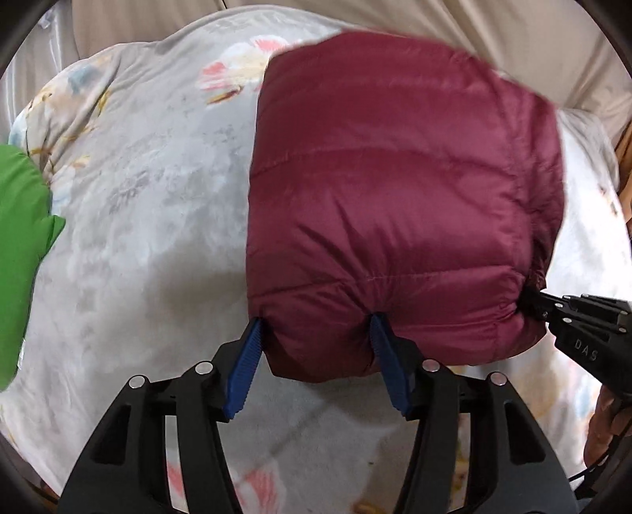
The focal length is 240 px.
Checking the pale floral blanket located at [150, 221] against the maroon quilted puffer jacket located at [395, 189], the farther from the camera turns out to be the pale floral blanket.
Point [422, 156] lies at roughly 9.8cm from the camera.
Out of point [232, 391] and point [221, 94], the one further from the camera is point [221, 94].
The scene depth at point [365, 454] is 12.2cm.
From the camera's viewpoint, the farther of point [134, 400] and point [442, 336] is point [442, 336].
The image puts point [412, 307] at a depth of 10.2cm.
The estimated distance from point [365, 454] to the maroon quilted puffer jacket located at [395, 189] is 16.6cm.
